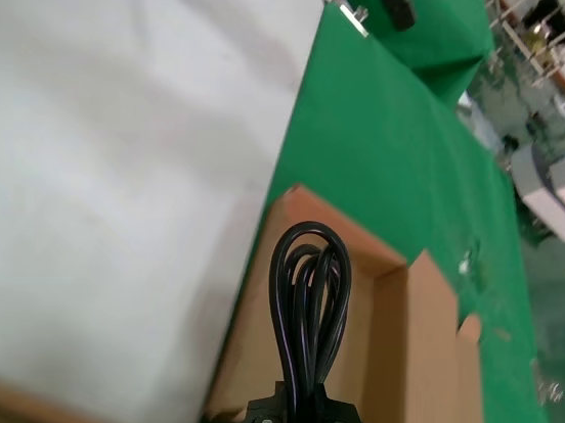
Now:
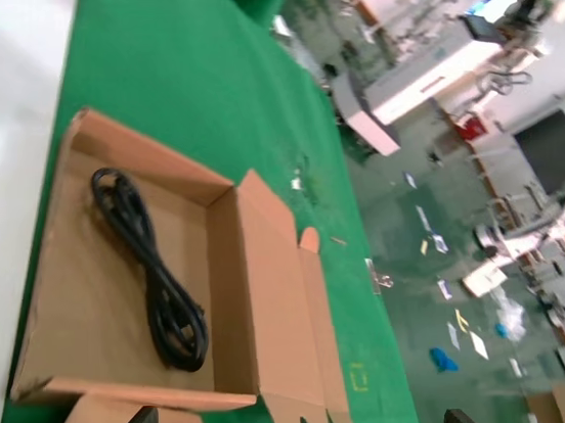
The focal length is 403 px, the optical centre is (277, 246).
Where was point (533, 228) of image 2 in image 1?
out of view
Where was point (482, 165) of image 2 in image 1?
out of view
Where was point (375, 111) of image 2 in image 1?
[560, 191]
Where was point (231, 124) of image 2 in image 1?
[408, 201]
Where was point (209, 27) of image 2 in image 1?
[400, 109]
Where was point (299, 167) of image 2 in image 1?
[469, 250]
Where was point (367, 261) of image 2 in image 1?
[532, 361]
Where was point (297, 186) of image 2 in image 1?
[465, 268]
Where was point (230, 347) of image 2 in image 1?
[379, 421]
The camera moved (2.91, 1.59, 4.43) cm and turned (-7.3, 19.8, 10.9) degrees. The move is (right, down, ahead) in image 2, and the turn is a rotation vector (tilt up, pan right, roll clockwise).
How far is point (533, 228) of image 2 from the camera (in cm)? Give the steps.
Match in image 1: out of view, so can't triangulate
Depth by eye ≈ 462.9 cm
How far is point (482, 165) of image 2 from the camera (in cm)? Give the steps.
Match in image 1: out of view, so can't triangulate
Depth by eye ≈ 626.4 cm
